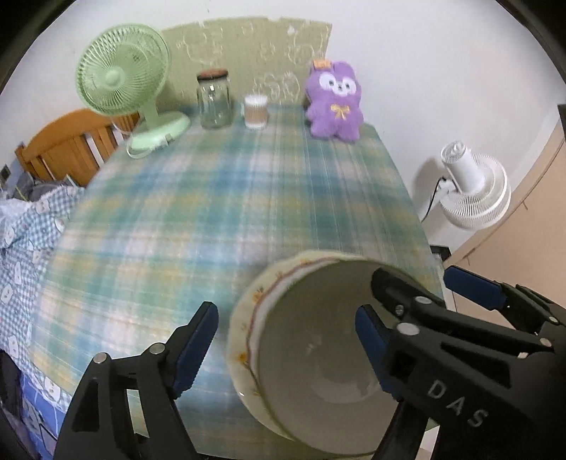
distance camera to the point at (247, 276) (centimetres): 26.8
depth reading for the point at (372, 116) (centimetres): 52.7
viewer distance to the point at (458, 242) (centimetres): 107.0
